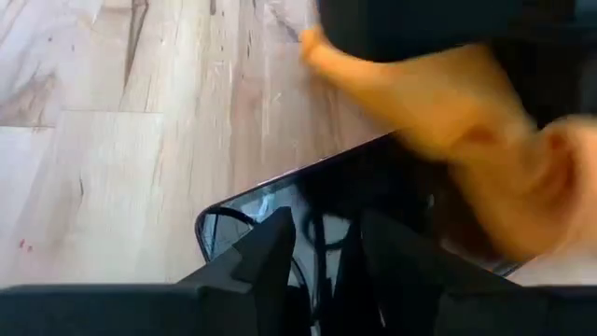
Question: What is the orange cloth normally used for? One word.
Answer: Wiping

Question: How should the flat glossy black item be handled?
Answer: Gently, without pressing hard on its surface

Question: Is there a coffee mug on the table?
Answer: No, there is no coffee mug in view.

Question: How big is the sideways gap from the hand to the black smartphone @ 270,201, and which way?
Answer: Left: 2.2 cm

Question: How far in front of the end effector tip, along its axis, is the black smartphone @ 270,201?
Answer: Roughly 1.4 cm

